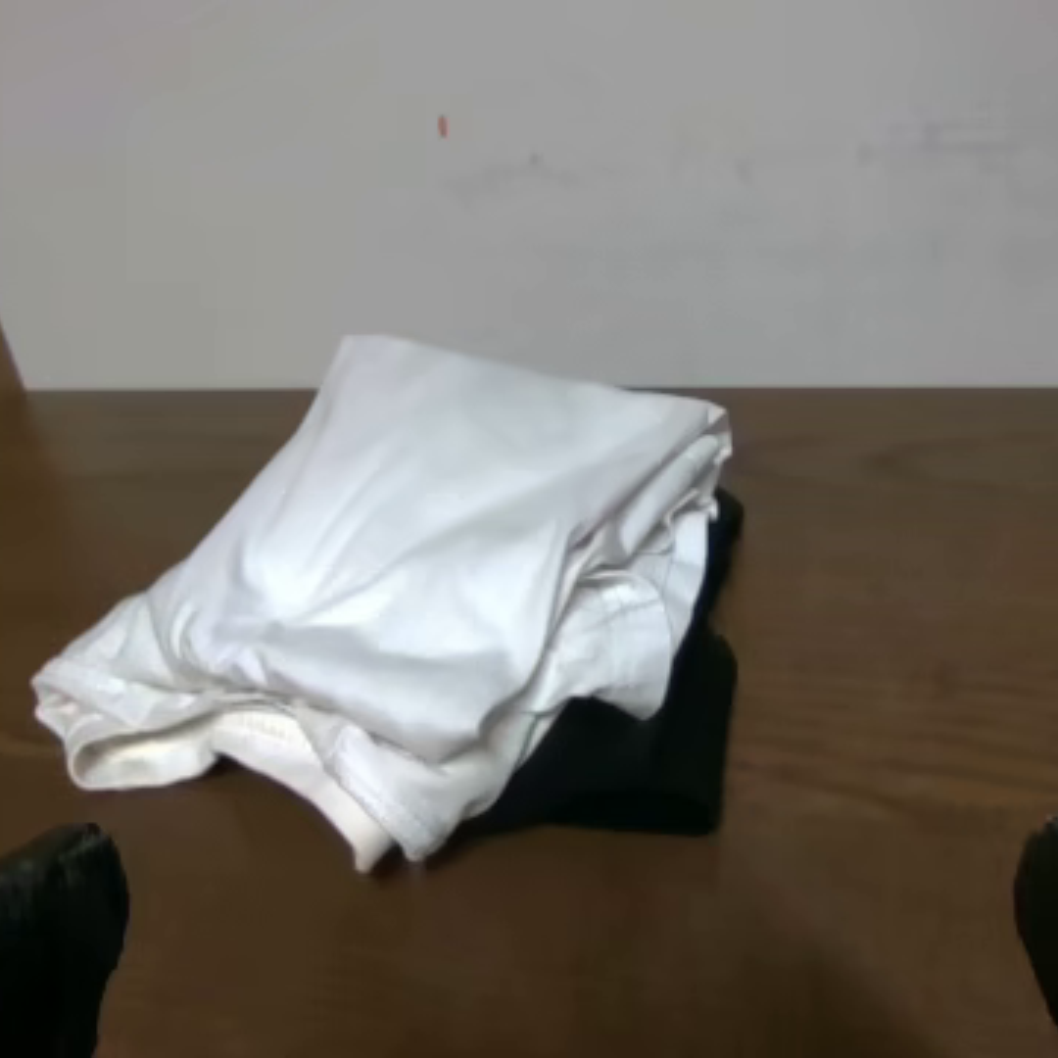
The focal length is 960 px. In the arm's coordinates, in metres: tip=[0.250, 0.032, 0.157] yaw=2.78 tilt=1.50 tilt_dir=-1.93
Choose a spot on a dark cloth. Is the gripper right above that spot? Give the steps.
Dark cloth: at (621, 774)
Spot straight below the gripper: below the image
Gap right in the image ≈ 0.008 m
Gap up in the image ≈ 0.153 m
Image right, in the arm's axes = (cos(yaw), sin(yaw)) = (cos(2.78), sin(2.78)) = (-0.935, 0.354)
Image up, in the arm's axes = (-sin(yaw), cos(yaw)) = (-0.354, -0.935)
Move = gap right * image right + gap up * image up = 0.008 * (-0.935, 0.354) + 0.153 * (-0.354, -0.935) = (-0.062, -0.140) m
Goal = tip + move = (0.250, 0.032) + (-0.062, -0.140) = (0.188, -0.108) m
Length of the move = sqrt((-0.062)^2 + (-0.140)^2) = 0.153 m
Lined up (within 0.02 m)? 0.153 >= 0.02, so no
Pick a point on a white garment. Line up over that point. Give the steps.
White garment: at (439, 577)
Spot straight below the gripper: below the image
Gap right in the image ≈ -0.047 m
Gap up in the image ≈ 0.191 m
Image right, in the arm's axes = (cos(yaw), sin(yaw)) = (cos(2.78), sin(2.78)) = (-0.935, 0.354)
Image up, in the arm's axes = (-sin(yaw), cos(yaw)) = (-0.354, -0.935)
Move = gap right * image right + gap up * image up = -0.047 * (-0.935, 0.354) + 0.191 * (-0.354, -0.935) = (-0.024, -0.195) m
Goal = tip + move = (0.250, 0.032) + (-0.024, -0.195) = (0.226, -0.163) m
Length of the move = sqrt((-0.024)^2 + (-0.195)^2) = 0.196 m
Lined up to begin with (within 0.02 m)? 0.196 >= 0.02, so no
